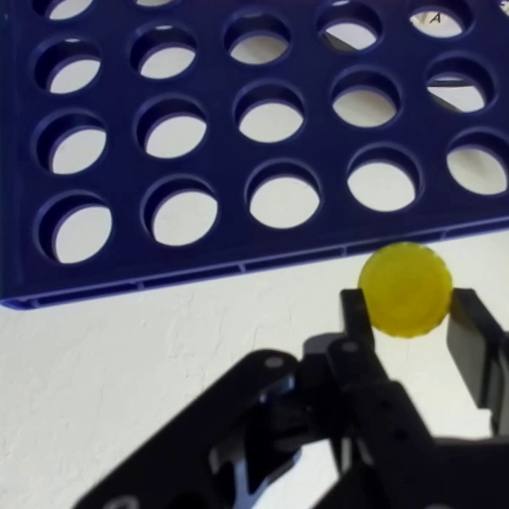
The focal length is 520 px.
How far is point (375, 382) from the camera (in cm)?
10.4
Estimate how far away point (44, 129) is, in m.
0.18
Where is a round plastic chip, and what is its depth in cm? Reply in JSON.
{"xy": [403, 280], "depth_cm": 16.3}
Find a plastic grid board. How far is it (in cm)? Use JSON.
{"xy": [130, 181], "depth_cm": 17.6}
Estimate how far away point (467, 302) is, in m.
0.15
